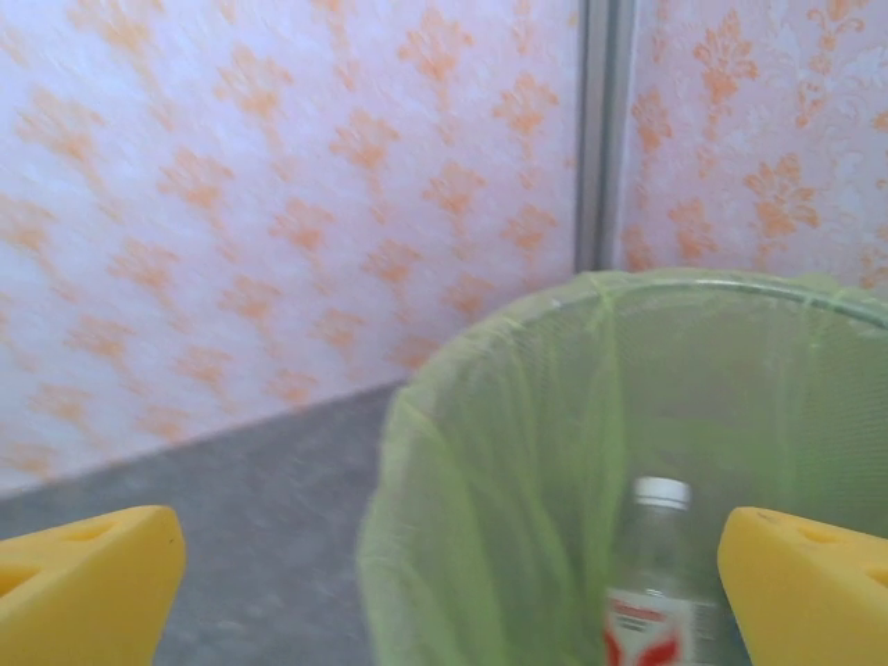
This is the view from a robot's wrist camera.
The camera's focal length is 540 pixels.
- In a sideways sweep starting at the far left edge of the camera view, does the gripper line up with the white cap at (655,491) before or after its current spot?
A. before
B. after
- B.
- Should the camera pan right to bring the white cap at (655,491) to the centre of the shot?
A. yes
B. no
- A.
